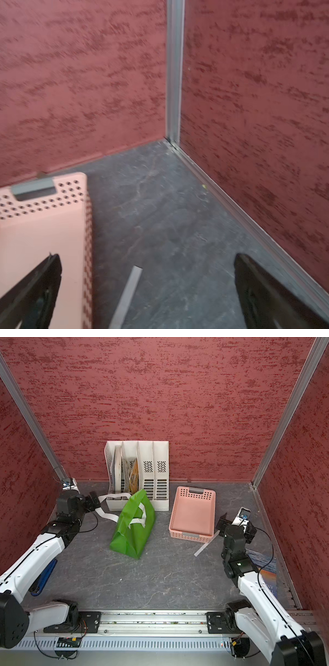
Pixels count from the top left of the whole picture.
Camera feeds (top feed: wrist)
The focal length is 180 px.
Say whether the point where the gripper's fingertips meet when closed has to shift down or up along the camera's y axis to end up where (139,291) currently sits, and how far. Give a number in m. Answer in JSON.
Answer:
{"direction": "down", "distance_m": 0.132}

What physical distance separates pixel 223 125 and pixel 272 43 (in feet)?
0.552

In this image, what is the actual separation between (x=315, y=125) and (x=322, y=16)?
0.123m

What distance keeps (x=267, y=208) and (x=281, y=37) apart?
0.919 feet

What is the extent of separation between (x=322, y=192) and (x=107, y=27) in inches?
19.60

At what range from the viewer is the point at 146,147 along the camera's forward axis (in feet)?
1.868

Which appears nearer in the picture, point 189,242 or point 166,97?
point 189,242

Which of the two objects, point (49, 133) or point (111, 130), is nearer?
point (49, 133)

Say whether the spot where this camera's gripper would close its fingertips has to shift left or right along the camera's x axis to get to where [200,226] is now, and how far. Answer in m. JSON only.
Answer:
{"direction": "right", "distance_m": 0.072}

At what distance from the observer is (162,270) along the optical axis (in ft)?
1.009

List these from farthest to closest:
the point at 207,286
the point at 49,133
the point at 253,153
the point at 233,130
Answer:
1. the point at 49,133
2. the point at 233,130
3. the point at 253,153
4. the point at 207,286

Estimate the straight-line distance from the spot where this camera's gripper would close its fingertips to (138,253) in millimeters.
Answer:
254

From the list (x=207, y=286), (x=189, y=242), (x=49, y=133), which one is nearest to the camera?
(x=207, y=286)

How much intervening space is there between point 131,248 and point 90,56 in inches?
15.96

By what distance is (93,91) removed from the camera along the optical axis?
45.6 cm

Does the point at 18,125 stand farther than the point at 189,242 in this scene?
Yes

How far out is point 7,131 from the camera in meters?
0.405

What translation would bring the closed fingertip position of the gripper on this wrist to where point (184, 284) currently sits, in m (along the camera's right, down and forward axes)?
(0.035, 0.124, 0.199)

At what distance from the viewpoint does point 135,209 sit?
397 mm

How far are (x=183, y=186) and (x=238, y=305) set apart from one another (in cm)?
22.5

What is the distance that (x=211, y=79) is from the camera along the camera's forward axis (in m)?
0.427

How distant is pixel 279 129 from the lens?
0.327 metres

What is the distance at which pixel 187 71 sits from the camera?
495 mm

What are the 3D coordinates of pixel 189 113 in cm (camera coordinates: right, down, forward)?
(6.9, -13.7, 54.5)

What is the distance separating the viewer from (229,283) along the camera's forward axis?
0.978 ft

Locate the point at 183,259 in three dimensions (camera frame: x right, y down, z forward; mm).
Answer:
(31, 151, 321)

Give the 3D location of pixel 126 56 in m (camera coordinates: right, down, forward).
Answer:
(-0.098, -0.256, 0.454)
